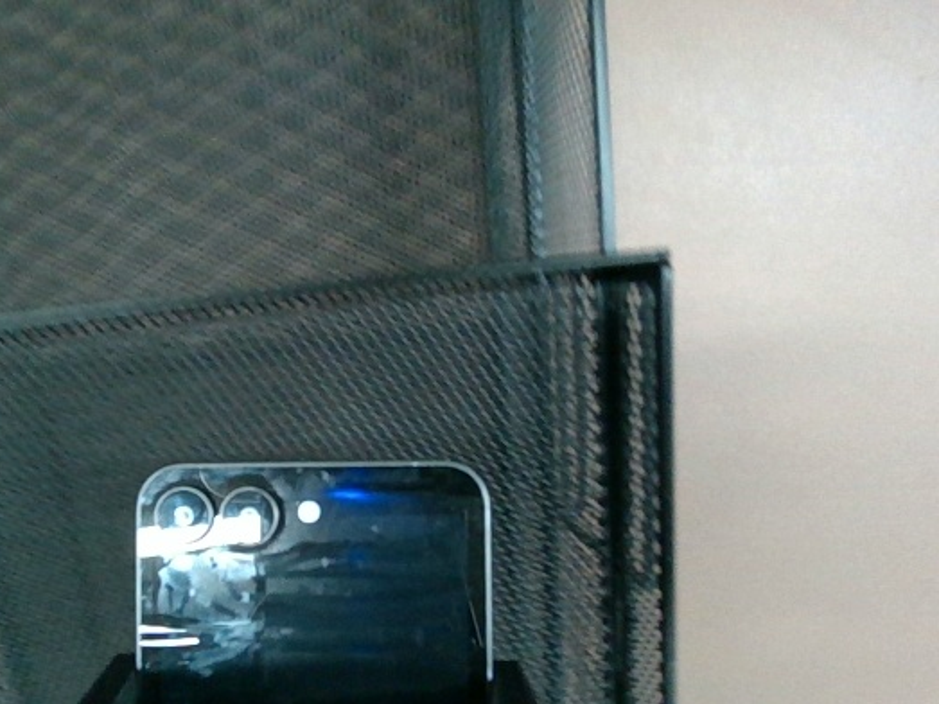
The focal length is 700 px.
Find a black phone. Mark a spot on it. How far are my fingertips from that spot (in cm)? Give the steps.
Where the fingertips would meet: pixel (323, 686), depth: about 16.4 cm
Black phone: pixel (315, 597), depth: about 14.3 cm
Ahead = object depth - fingertip depth = 14.3 - 16.4 = -2.1 cm
Right of the fingertips: about 0.0 cm
Down from the fingertips: about -2.6 cm
Total distance = sqrt(ahead^2 + right^2 + down^2) = sqrt((-2.1)^2 + 0.0^2 + (-2.6)^2) = 3.3 cm
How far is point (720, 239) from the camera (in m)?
0.303
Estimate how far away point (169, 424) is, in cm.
29.3
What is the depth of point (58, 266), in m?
0.286
